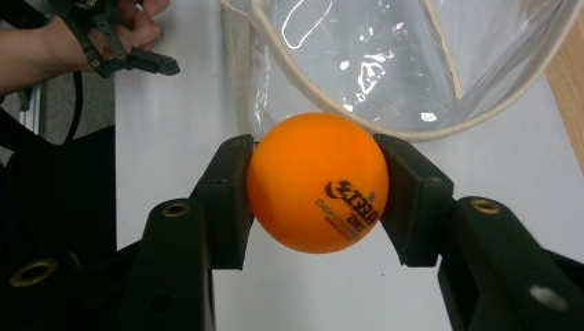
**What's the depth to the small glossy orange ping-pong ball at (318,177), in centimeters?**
About 8cm.

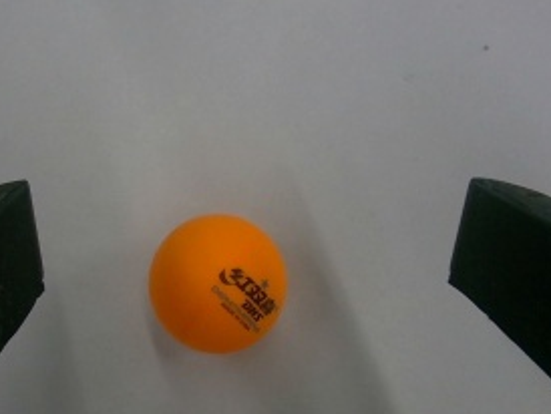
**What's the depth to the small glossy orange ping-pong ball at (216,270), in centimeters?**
About 11cm.

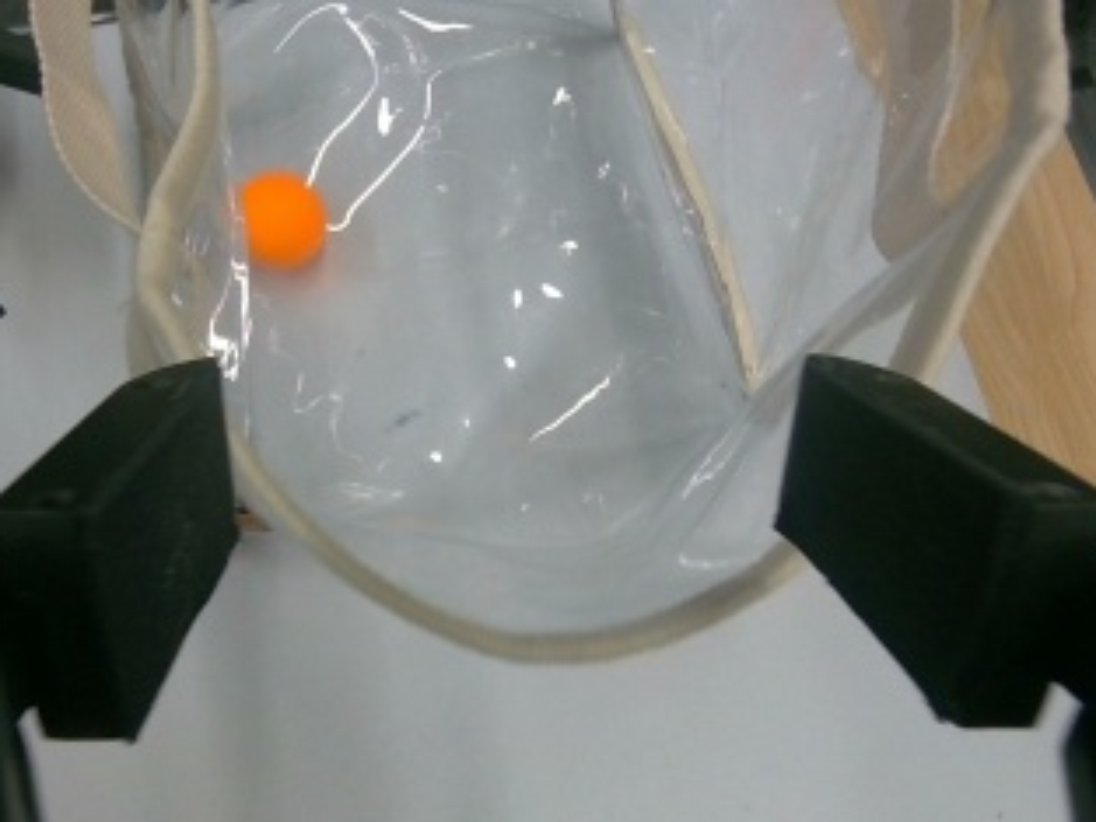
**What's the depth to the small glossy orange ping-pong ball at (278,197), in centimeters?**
About 32cm.

